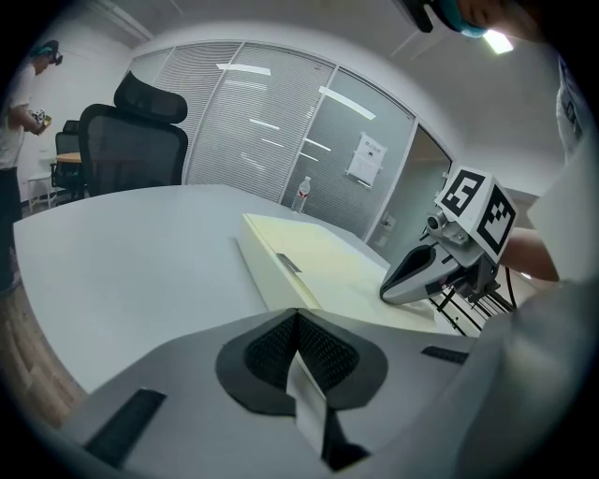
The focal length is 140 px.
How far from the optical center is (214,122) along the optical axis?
40.35 inches

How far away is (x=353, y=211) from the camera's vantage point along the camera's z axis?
4.757ft

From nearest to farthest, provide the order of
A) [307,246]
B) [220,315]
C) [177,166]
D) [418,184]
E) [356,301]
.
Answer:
[220,315] → [356,301] → [307,246] → [177,166] → [418,184]

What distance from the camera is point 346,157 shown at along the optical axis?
4.073ft

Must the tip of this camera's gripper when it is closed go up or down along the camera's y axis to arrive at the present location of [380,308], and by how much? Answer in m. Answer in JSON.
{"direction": "down", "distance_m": 0.030}

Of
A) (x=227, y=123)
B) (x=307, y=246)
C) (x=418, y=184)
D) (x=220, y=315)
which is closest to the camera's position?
(x=220, y=315)

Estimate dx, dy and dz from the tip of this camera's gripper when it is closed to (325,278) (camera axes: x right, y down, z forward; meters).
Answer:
(0.025, -0.007, 0.057)

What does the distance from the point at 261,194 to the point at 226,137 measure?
677 millimetres

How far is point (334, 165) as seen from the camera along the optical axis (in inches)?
49.85

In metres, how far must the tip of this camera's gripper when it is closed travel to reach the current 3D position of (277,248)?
0.095

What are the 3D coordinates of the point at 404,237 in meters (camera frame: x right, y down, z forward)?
(1.641, -0.048, 1.870)

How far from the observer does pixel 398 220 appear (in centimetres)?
202.4

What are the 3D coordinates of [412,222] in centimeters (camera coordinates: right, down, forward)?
(172.8, -27.5, 178.8)

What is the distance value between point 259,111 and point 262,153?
433 millimetres

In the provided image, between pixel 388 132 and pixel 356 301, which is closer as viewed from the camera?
pixel 356 301

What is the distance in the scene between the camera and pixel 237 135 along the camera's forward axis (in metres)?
1.104

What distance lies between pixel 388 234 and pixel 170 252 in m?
2.628

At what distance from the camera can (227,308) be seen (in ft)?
0.451

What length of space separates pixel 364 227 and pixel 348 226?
0.199 meters

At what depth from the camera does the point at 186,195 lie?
397mm

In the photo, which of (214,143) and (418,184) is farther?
(418,184)

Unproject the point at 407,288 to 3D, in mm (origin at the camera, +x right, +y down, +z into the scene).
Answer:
(124, 55, 132)

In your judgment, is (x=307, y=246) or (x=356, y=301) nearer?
(x=356, y=301)

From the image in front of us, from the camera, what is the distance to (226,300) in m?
0.145

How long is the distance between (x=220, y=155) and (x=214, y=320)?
1540 millimetres

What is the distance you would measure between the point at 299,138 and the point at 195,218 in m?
1.283

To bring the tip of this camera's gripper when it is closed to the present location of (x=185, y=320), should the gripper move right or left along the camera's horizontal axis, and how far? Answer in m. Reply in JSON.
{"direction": "left", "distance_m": 0.113}
